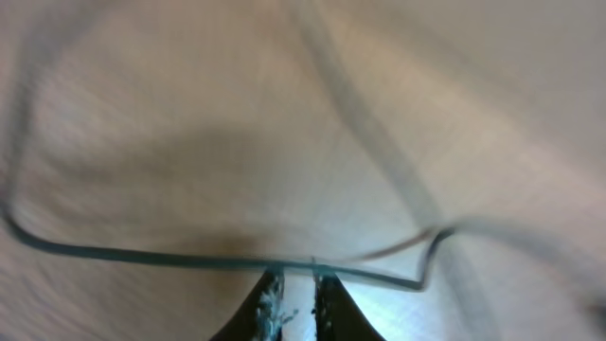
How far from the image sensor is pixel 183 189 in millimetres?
152

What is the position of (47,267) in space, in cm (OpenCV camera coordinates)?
(-11.1, 4.2, 13.2)

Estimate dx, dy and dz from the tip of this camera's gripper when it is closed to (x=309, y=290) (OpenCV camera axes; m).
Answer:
(0.004, 0.024, 0.055)

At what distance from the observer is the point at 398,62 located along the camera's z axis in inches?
8.00

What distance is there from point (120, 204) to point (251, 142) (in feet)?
0.229

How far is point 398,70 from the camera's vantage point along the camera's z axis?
0.660ft

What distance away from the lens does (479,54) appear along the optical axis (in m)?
0.217

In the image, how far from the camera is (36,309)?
0.416ft

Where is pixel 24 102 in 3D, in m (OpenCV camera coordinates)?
(-0.138, -0.034, 0.150)

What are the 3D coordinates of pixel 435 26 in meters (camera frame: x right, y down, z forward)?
(0.094, -0.104, 0.218)

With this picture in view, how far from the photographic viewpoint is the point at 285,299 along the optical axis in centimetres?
14.6

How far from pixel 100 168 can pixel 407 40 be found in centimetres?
20.2

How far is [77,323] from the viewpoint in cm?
12.8

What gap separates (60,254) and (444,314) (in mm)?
187

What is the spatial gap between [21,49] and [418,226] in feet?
0.757

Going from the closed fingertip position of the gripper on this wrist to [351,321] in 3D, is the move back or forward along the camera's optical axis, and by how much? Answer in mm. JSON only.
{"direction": "back", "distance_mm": 33}

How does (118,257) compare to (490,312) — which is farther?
(490,312)

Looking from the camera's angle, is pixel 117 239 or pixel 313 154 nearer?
pixel 117 239

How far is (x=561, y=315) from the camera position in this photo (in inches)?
6.75

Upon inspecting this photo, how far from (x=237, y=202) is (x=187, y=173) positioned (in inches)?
1.13

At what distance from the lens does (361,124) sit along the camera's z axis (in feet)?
0.602

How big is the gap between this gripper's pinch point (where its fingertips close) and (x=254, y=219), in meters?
0.065

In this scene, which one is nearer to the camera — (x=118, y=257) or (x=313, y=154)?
(x=118, y=257)

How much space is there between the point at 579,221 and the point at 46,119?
31.1 cm

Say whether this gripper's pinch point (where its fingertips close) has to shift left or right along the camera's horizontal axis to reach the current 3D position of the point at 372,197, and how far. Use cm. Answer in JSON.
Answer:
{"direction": "right", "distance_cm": 3.9}
